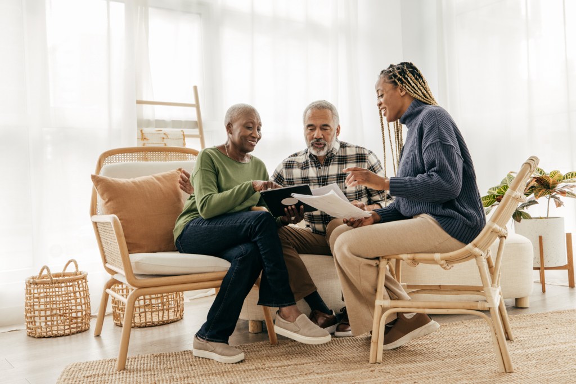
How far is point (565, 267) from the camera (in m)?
3.020
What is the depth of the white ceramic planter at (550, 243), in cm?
300.8
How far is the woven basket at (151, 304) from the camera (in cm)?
254.7
